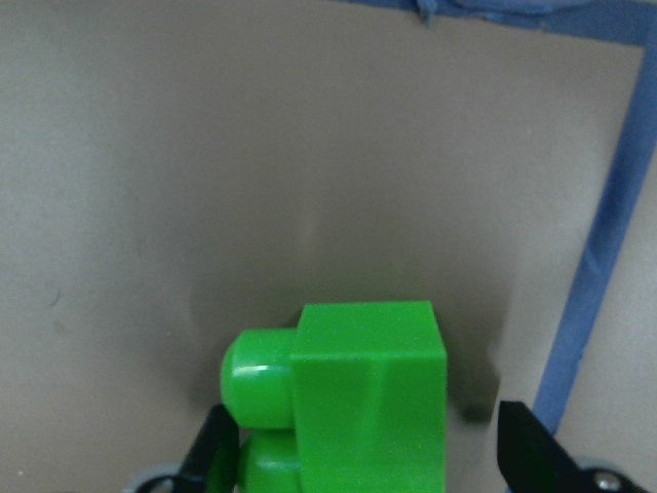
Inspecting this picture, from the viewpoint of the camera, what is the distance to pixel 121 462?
0.544ft

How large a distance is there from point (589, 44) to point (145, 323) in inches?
5.80

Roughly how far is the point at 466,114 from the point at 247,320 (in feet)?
0.28

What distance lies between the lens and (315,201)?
135 millimetres

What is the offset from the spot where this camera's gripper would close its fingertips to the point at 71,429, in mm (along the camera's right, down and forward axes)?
(-101, 5, 3)

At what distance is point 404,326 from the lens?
12.6cm

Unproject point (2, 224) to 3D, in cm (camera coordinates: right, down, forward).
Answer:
(-9.9, -0.7, 14.3)

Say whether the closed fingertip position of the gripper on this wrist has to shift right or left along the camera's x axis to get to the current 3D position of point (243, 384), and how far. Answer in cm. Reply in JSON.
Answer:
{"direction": "left", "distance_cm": 3.5}

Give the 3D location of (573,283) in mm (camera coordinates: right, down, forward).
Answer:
(70, 10, 138)

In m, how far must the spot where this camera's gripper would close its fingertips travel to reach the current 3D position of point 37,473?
0.12

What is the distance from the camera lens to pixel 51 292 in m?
0.15

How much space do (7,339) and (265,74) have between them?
11.9 centimetres

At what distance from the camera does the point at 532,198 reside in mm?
131

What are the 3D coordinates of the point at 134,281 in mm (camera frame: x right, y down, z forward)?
(-60, 10, 146)

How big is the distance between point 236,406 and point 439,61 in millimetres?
104

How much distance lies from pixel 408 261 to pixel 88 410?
118 millimetres

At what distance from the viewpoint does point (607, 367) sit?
145mm

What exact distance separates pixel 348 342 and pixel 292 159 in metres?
0.05

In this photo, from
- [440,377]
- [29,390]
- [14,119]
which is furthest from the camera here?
[29,390]

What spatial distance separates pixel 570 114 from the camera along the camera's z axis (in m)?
0.12

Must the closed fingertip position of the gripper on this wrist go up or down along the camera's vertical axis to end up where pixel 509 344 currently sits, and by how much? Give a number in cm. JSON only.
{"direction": "up", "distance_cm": 2.9}

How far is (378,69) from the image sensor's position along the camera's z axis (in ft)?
0.41

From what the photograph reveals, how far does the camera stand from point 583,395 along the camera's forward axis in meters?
0.15

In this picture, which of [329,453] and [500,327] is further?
[500,327]

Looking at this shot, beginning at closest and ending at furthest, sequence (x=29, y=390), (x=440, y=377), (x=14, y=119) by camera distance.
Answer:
(x=440, y=377)
(x=14, y=119)
(x=29, y=390)

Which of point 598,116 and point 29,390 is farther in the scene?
point 29,390

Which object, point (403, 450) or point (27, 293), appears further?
point (27, 293)
